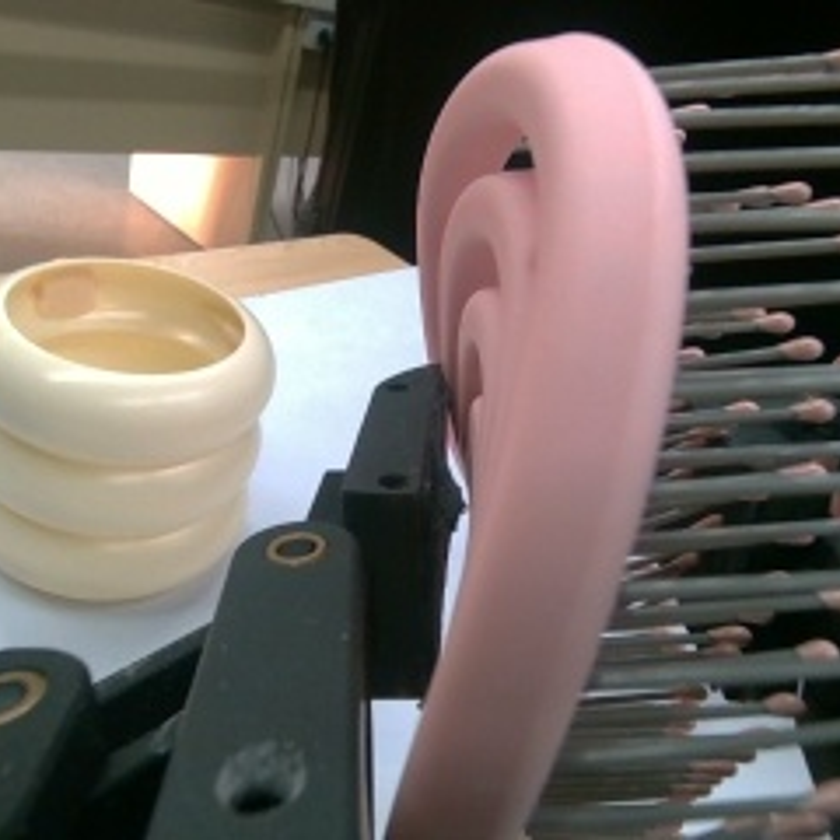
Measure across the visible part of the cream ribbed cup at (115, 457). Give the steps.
True span ~ 12.7 cm
Edge pixels: (115, 260), (115, 596)
Apparent span = 596 - 260 = 336 px
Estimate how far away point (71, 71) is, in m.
1.424
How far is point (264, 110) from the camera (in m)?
1.769
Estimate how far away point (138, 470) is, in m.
0.252
